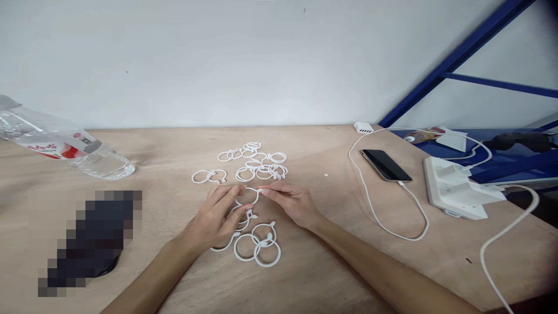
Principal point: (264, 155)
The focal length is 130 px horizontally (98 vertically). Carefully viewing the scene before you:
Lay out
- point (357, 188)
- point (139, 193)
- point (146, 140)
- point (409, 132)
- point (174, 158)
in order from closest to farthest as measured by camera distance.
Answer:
point (139, 193) < point (357, 188) < point (174, 158) < point (146, 140) < point (409, 132)

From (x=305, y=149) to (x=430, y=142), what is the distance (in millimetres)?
680

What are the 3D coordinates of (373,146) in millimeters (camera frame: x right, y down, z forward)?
(387, -44, 478)

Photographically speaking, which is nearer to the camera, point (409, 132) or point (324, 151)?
point (324, 151)

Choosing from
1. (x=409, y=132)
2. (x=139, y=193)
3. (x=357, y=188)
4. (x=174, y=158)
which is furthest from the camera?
(x=409, y=132)

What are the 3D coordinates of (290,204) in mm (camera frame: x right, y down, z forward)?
(44, 106, 222)

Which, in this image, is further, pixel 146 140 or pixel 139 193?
pixel 146 140

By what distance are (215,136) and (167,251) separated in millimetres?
386

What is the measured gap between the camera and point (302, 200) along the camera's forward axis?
0.768 ft

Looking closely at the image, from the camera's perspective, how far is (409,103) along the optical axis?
523 mm

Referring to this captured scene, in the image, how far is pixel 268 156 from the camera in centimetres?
39.2

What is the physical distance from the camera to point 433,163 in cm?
39.0

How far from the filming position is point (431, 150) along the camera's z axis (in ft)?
2.053

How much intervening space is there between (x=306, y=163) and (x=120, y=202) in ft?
1.442

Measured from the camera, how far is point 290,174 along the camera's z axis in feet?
1.171

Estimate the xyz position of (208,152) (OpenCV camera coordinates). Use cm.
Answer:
(-16.8, -1.3, 40.8)

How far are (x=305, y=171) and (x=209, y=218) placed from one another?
0.266 m

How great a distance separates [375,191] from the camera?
1.064 ft

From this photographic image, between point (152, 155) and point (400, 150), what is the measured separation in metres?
0.806

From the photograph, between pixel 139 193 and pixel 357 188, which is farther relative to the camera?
pixel 357 188

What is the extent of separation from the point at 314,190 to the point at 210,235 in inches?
9.43

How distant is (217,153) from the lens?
1.327ft

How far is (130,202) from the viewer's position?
10.34 inches
